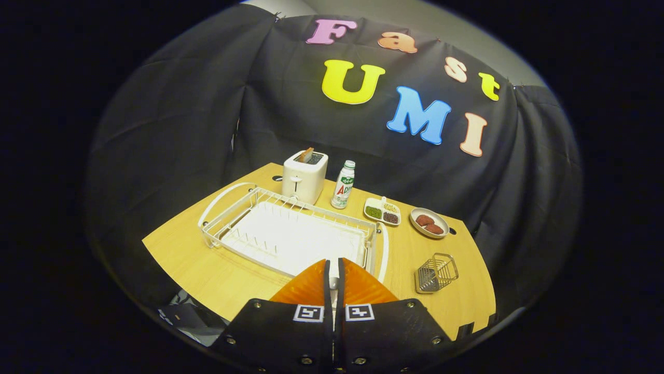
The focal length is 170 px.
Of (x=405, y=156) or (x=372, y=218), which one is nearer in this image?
(x=372, y=218)

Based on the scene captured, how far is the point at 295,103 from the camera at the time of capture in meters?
0.779

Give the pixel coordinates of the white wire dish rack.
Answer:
(290,234)

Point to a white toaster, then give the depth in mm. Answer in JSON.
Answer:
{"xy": [304, 176], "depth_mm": 514}

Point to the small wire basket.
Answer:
[437, 273]

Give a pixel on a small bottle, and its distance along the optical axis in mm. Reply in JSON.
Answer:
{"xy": [343, 185], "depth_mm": 571}

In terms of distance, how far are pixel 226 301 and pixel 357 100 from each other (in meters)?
1.024

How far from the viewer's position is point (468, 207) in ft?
2.890

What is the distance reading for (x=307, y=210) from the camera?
1.881ft

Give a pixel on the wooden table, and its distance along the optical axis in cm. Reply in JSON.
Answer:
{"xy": [207, 270], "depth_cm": 25.9}

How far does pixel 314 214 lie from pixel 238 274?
1.086 feet

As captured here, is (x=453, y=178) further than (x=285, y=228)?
Yes

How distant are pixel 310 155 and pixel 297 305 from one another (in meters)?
0.610

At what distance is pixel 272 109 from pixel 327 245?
0.855 metres

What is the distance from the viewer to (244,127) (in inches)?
33.09

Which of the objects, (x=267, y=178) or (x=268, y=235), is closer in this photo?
(x=268, y=235)

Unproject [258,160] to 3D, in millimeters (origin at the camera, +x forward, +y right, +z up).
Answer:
(932, -469, 233)

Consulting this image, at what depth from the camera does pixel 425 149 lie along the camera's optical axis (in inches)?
32.87

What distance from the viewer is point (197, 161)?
661 millimetres

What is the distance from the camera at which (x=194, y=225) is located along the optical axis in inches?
14.25

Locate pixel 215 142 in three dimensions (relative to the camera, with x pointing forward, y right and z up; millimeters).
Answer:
(725, -670, 329)

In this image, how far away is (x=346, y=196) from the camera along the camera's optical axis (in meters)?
0.602
